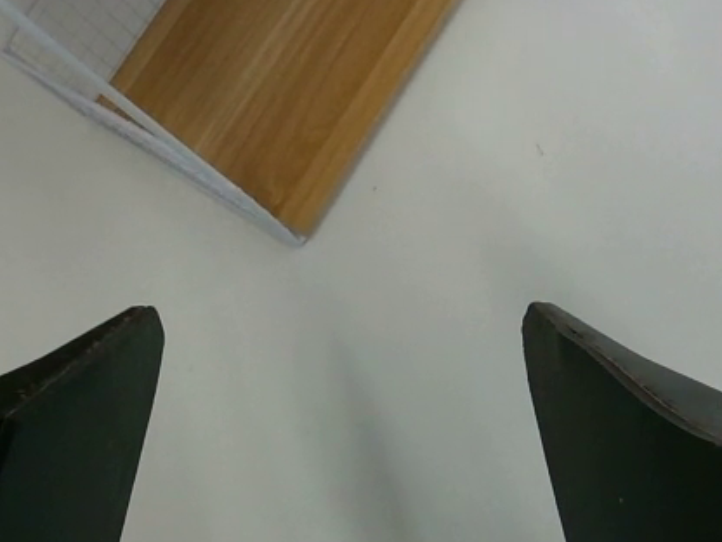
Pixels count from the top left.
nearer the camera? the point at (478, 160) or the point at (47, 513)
The point at (47, 513).
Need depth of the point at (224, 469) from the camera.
Approximately 344 millimeters.
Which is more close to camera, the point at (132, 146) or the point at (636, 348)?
The point at (636, 348).
